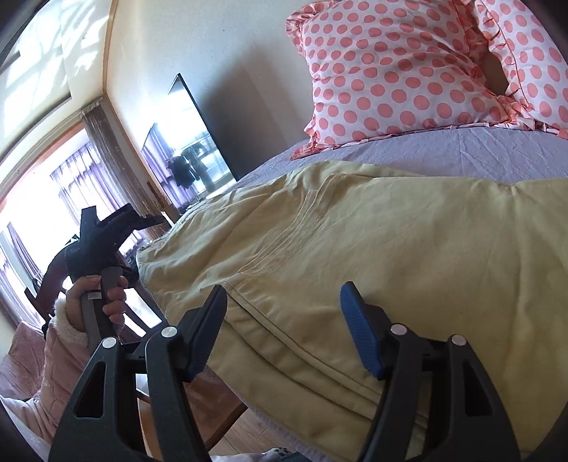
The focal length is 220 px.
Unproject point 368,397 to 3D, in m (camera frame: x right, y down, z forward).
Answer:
(0.038, 0.075, 0.072)

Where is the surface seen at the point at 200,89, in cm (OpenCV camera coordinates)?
(-41.1, -69.5, 86.5)

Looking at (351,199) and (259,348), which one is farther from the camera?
(351,199)

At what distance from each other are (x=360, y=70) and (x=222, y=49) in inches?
25.39

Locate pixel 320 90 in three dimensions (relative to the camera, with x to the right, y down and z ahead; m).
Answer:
(0.082, -0.313, 0.414)

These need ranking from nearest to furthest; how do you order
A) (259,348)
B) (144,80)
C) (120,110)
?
(259,348) → (144,80) → (120,110)

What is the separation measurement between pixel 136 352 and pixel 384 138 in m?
0.437

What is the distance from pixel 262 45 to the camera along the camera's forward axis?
21.63 inches

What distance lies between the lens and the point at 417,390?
0.043m

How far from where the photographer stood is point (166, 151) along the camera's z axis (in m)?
1.182

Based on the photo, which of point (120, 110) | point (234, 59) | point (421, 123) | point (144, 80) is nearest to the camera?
point (421, 123)

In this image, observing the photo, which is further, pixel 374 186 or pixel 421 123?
pixel 421 123

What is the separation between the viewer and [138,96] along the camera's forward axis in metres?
1.337

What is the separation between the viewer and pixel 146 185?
2681 mm

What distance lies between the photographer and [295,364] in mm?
105

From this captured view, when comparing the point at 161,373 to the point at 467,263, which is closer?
the point at 161,373

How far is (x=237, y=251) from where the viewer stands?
0.232 metres

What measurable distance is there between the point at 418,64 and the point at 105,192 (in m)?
3.834

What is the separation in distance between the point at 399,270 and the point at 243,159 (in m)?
1.031

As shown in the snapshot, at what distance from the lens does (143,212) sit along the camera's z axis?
8.802 ft

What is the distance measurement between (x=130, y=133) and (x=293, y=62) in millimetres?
2692

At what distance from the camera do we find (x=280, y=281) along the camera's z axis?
6.33 inches

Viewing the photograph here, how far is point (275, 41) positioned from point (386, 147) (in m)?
0.549
